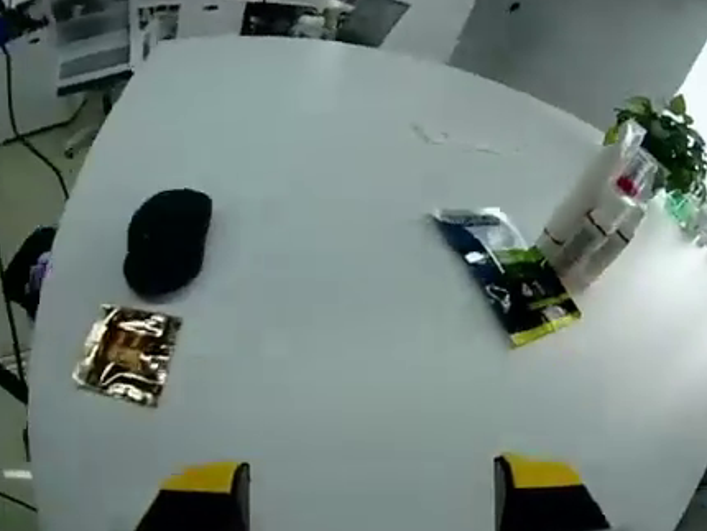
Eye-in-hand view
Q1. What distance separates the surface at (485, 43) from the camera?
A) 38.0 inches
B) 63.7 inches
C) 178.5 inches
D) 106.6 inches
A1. D)

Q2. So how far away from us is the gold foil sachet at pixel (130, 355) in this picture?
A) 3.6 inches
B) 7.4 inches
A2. B)

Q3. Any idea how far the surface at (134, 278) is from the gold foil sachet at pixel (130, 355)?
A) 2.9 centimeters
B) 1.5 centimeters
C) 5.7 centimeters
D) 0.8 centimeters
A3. C)

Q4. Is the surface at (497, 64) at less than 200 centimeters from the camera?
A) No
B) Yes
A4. A)

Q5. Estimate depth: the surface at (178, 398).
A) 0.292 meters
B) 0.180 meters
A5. B)

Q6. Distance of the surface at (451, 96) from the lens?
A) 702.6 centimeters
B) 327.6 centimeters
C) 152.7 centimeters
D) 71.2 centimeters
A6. D)

